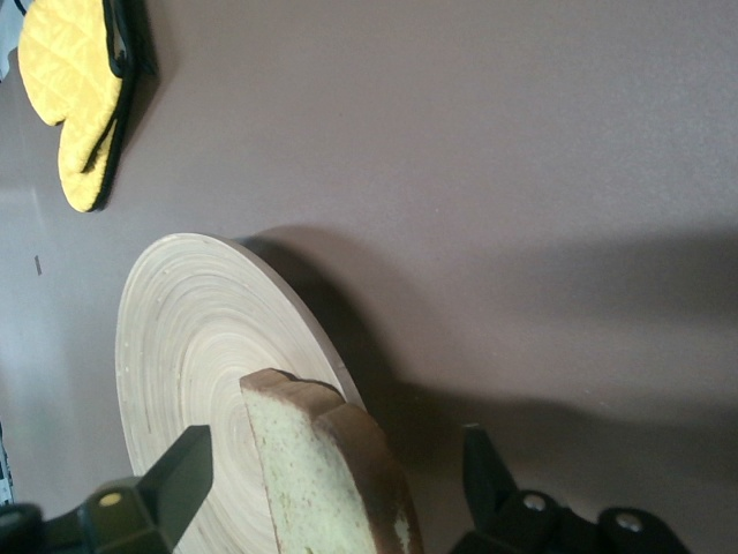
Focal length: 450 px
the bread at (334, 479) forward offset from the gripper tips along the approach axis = 0.6cm
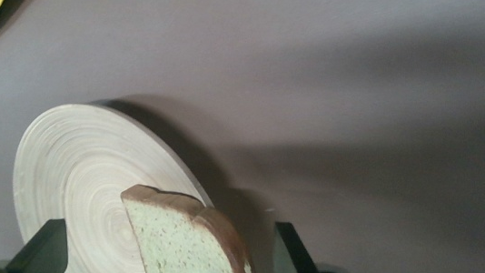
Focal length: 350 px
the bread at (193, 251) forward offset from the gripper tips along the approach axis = 9.5cm
